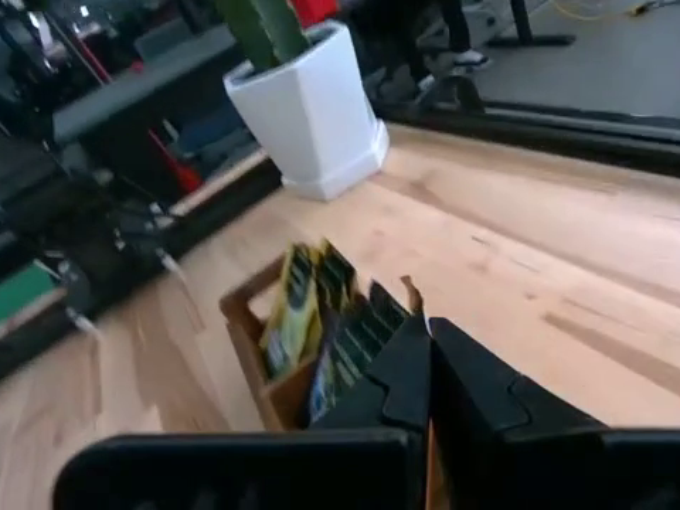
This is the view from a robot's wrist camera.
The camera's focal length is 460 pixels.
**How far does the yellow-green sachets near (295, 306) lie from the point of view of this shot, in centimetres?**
The camera is 26.1 centimetres from the yellow-green sachets near (295, 306).

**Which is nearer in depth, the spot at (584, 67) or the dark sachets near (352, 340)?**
the dark sachets near (352, 340)

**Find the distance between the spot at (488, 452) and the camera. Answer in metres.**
Depth: 0.060 metres.

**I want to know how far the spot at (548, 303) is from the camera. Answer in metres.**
About 0.255 metres.

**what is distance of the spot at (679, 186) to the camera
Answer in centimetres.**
Roughly 27.2 centimetres from the viewpoint.

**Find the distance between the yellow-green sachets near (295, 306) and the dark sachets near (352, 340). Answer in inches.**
It's about 2.3 inches.

